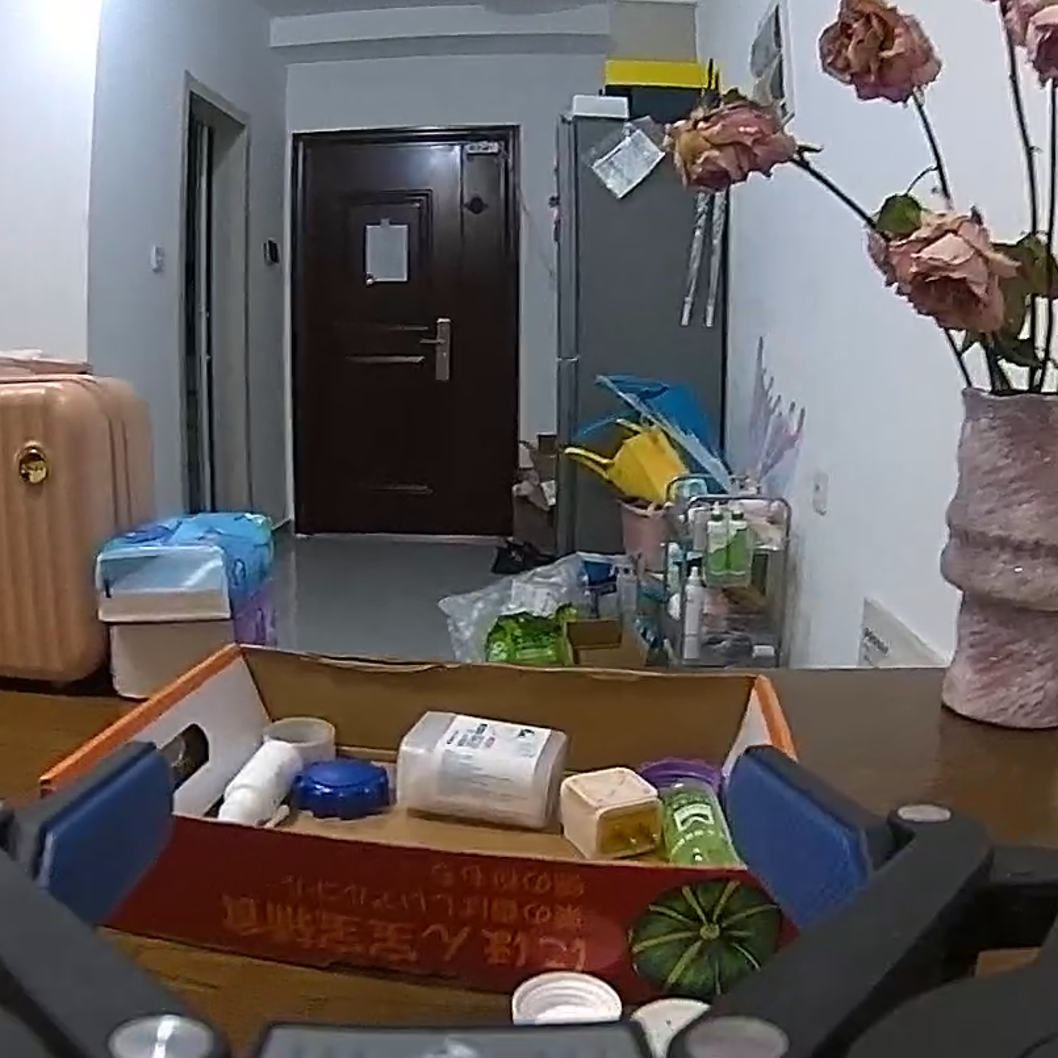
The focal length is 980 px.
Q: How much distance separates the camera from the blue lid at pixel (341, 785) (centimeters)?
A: 53.0 centimeters
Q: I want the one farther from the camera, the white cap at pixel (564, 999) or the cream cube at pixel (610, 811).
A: the cream cube
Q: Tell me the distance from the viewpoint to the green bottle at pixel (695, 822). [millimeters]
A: 451 millimeters
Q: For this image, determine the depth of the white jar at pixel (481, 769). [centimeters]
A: 50.9 centimeters
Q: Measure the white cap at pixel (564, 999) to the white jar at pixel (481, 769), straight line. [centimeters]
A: 17.5 centimeters
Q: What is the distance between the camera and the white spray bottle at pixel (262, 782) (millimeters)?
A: 514 millimeters
